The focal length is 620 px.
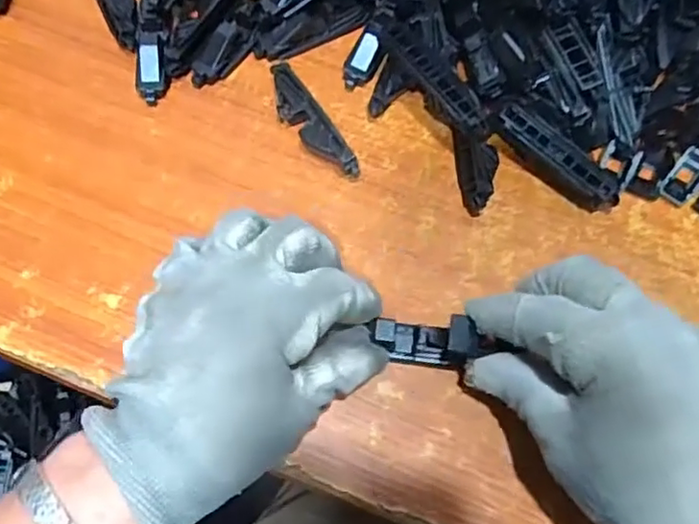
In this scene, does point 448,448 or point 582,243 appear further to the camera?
point 582,243

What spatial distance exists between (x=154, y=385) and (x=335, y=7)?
25.4cm

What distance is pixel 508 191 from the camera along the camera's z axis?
13.83 inches

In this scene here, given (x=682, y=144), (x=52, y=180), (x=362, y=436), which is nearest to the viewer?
(x=362, y=436)

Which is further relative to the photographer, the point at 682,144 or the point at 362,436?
the point at 682,144

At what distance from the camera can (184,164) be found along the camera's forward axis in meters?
0.34

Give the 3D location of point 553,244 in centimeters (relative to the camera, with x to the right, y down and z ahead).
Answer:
(11.0, -1.0, 33.8)

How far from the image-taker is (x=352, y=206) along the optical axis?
0.34m

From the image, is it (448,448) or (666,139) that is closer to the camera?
(448,448)

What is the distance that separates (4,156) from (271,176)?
14.8cm

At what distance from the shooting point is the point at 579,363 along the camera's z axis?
235mm

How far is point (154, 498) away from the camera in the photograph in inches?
8.70

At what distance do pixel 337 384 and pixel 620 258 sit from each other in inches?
6.80

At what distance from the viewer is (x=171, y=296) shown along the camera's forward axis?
0.26 metres

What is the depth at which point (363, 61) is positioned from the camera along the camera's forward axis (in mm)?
365

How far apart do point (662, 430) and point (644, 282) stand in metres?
0.14

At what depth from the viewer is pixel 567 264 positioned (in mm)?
272

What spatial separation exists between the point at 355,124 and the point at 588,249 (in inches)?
5.76

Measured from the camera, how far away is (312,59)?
375 mm

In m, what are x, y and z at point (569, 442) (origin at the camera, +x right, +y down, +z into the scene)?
(0.084, 0.069, 0.240)

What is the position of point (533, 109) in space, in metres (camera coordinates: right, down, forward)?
(0.103, -0.085, 0.352)

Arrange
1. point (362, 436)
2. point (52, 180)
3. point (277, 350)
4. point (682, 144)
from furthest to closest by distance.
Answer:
point (682, 144), point (52, 180), point (362, 436), point (277, 350)

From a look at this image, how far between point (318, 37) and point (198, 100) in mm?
83
